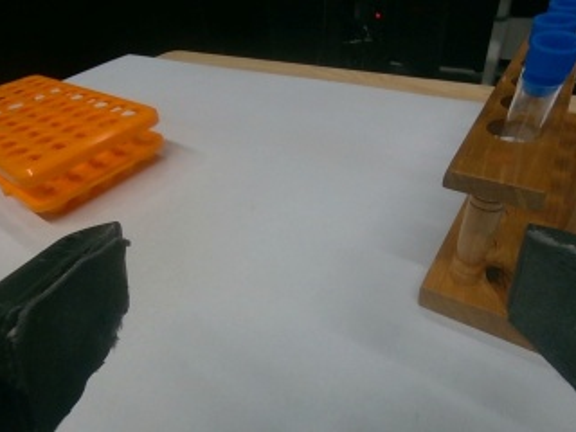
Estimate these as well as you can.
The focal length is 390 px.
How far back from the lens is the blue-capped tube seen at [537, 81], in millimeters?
148 mm
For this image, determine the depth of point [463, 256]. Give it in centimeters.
19.4 cm
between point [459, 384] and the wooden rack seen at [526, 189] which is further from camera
point [459, 384]
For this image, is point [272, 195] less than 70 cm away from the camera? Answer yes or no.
yes
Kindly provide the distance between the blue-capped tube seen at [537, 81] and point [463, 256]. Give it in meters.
0.084 m
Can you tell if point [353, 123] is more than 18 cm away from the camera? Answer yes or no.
yes
